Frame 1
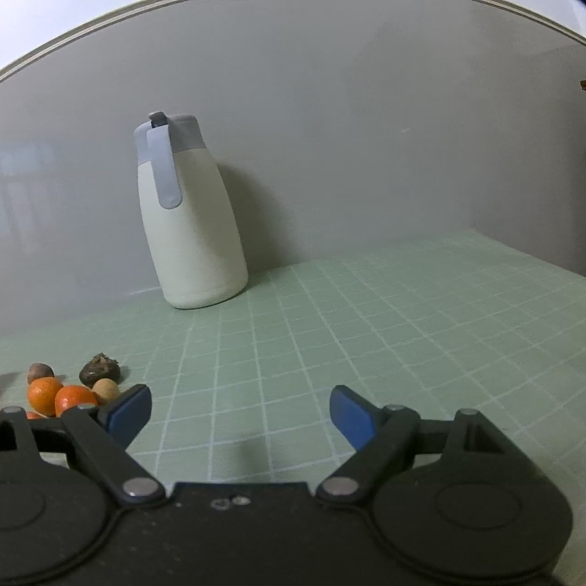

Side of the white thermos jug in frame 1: left.
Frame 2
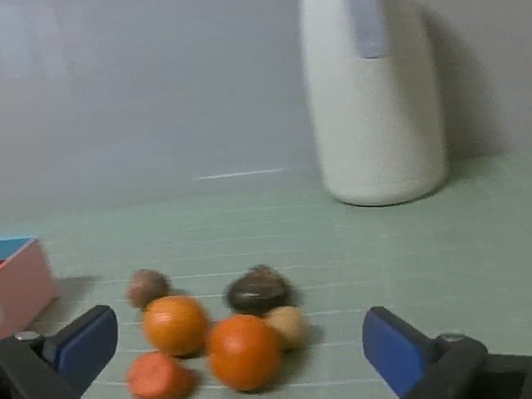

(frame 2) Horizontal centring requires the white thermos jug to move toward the left.
